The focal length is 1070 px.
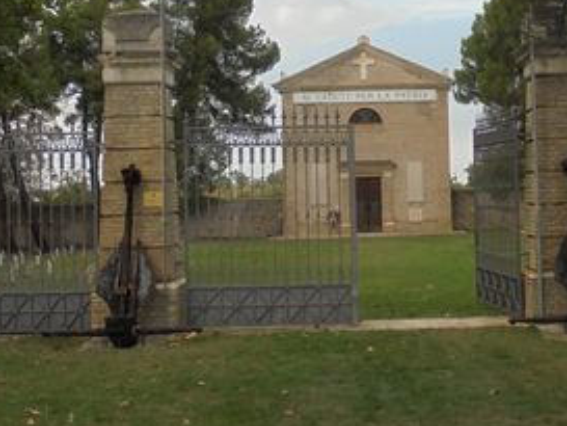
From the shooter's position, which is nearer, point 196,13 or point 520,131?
point 520,131

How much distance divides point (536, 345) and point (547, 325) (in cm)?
109

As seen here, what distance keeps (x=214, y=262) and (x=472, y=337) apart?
2915mm

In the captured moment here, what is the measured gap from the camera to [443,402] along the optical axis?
7.49m

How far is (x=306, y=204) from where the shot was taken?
1154 cm

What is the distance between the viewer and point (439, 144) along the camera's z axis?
39.0m

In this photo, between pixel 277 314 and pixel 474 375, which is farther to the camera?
pixel 277 314

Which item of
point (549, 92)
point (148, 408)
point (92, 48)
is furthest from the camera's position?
point (92, 48)

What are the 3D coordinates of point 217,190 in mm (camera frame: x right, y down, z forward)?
(-675, -244, 11267)

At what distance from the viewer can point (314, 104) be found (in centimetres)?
3581

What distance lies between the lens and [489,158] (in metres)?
12.2

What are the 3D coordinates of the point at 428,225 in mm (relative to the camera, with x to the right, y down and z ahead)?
(5283, 463, 38931)

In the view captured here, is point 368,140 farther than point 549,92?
Yes

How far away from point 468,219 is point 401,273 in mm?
21571

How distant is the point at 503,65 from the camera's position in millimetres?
36546

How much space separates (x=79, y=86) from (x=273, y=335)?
2771 cm

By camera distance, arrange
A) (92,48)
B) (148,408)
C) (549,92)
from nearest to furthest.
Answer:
(148,408), (549,92), (92,48)

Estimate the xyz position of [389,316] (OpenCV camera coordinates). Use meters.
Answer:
(1.22, 1.18, 12.37)

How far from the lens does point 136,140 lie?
35.4 ft

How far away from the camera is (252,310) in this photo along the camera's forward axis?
36.8ft

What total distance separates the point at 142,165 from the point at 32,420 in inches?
152

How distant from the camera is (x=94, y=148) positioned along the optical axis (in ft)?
36.2

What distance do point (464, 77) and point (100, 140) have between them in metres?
37.2
